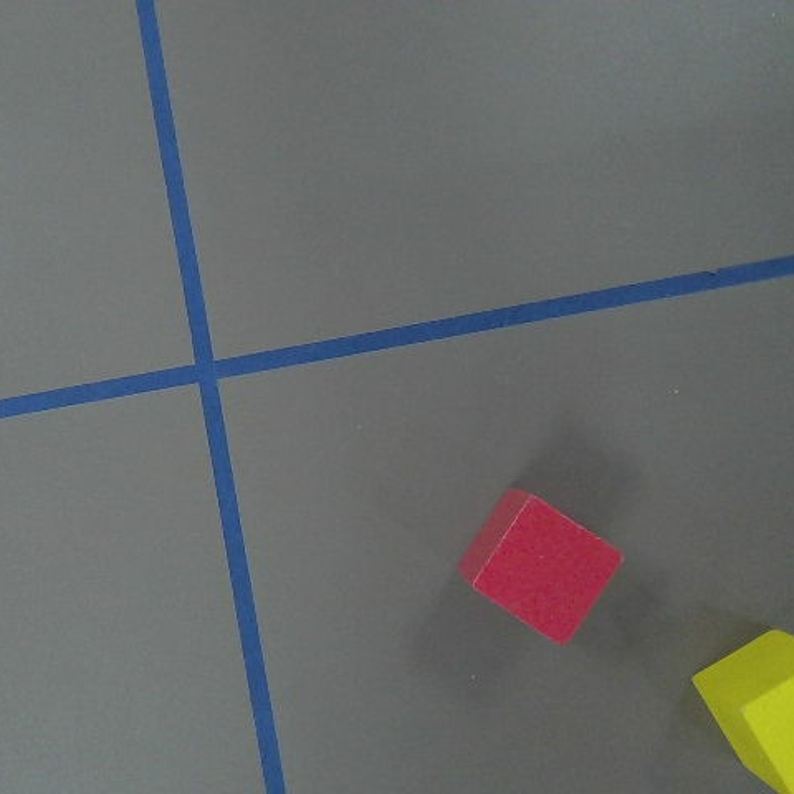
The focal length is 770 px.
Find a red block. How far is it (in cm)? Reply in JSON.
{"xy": [533, 561], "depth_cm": 34.7}
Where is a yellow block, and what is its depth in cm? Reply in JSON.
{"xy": [765, 693], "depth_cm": 34.0}
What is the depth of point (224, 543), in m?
0.405
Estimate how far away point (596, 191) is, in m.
0.402
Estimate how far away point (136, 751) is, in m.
0.402
